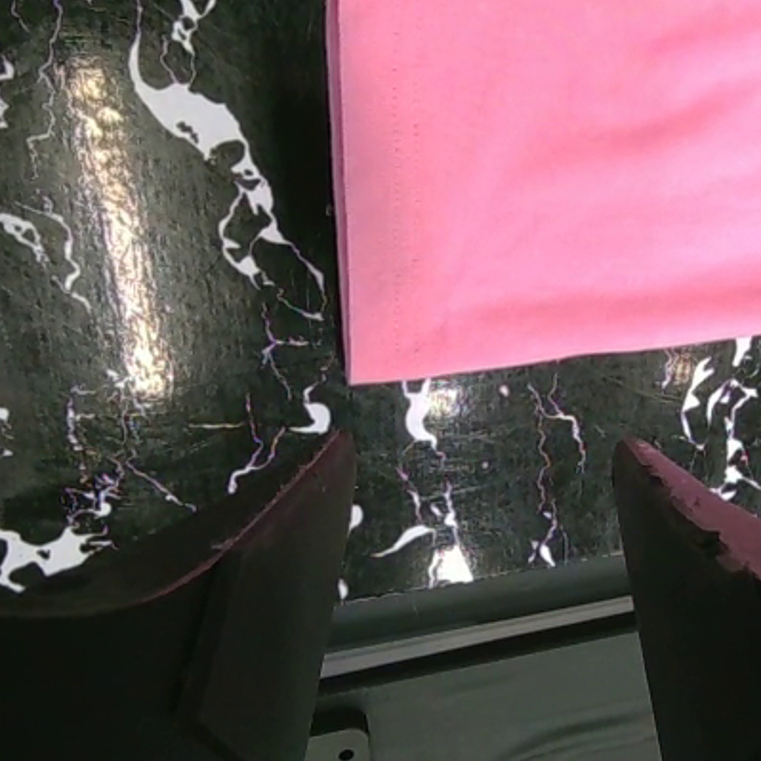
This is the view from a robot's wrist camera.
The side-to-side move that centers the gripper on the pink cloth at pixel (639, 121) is 0.05m to the right.
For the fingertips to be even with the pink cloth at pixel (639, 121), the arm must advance 0.12m.
